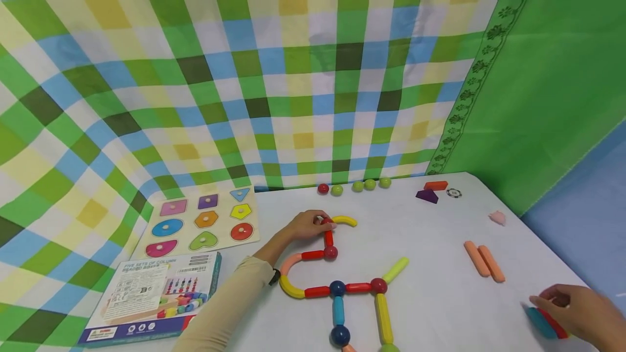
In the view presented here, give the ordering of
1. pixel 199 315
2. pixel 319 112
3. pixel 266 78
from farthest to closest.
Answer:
pixel 319 112 > pixel 266 78 > pixel 199 315

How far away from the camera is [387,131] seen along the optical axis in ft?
1.965

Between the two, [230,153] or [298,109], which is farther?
[230,153]

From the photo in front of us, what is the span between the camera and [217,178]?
0.695 m

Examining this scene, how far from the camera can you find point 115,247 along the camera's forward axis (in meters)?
0.541

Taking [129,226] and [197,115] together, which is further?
[129,226]

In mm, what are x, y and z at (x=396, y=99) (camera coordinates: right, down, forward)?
(203, -199, 533)

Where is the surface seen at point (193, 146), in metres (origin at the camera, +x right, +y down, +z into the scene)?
(-0.299, -0.087, 0.595)

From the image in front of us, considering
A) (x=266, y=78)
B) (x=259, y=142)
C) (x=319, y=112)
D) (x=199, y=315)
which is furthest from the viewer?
(x=259, y=142)

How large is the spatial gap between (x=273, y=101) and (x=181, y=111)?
0.682 feet

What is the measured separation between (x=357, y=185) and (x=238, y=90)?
1.420 ft

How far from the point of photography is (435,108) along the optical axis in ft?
1.896

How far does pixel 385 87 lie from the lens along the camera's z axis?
0.508m

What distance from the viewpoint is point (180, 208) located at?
0.682 meters

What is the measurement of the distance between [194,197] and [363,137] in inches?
21.43

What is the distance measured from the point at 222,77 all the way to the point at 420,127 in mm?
503

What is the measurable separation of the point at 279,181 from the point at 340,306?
0.415 metres

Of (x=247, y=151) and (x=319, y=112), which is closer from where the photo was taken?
(x=319, y=112)

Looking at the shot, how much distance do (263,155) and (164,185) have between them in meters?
0.316

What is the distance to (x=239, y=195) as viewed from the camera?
71.4cm

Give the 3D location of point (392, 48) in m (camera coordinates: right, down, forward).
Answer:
(0.164, -0.281, 0.451)

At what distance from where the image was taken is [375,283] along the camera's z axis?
18.63 inches

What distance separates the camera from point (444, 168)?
746 mm
